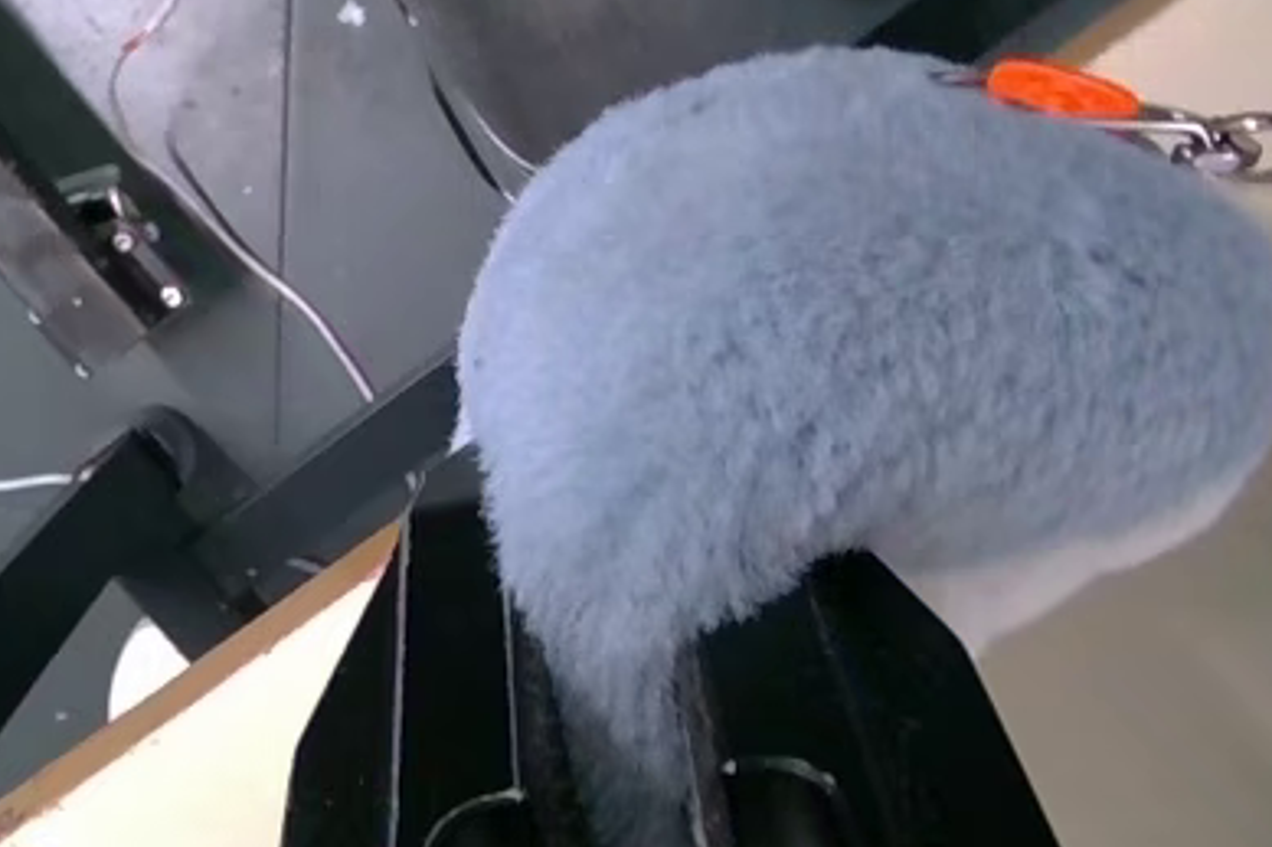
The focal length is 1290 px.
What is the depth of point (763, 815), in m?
0.062
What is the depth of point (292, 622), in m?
0.146
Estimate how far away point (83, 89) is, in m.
0.873
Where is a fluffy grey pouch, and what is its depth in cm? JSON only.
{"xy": [871, 309], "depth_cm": 7.2}
